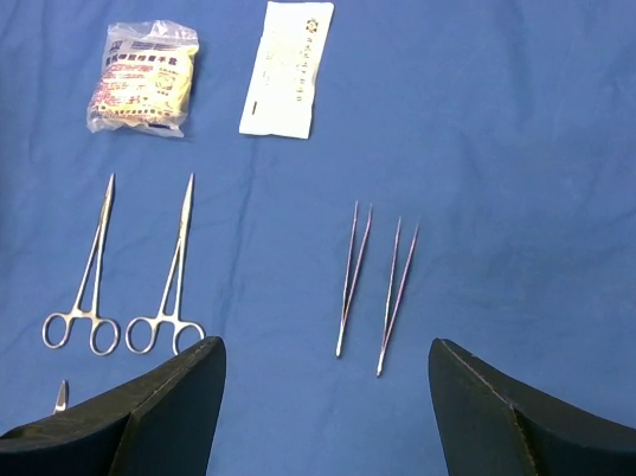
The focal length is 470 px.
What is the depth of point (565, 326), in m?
0.318
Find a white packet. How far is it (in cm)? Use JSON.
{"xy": [277, 109], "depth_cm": 39.0}
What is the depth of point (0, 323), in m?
0.419
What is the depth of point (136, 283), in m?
0.396
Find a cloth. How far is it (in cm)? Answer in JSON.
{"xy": [531, 129], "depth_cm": 34.5}
